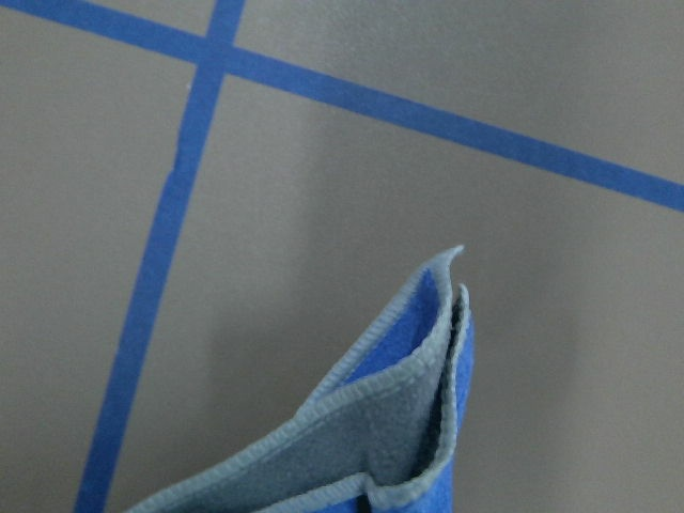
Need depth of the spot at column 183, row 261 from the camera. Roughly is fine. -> Close to 18cm.
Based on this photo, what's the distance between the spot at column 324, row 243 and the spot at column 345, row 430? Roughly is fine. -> Roughly 7cm.
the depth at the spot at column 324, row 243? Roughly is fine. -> Close to 18cm.
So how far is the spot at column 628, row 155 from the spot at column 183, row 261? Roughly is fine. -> The distance is about 17cm.
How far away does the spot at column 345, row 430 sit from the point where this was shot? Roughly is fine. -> The camera is 14cm from the spot at column 345, row 430.
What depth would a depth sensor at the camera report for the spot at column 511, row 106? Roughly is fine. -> The camera is 19cm from the spot at column 511, row 106.
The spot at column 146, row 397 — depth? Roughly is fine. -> The spot at column 146, row 397 sits about 18cm away.
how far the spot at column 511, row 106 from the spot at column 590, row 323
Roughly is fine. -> Best guess: 9cm.
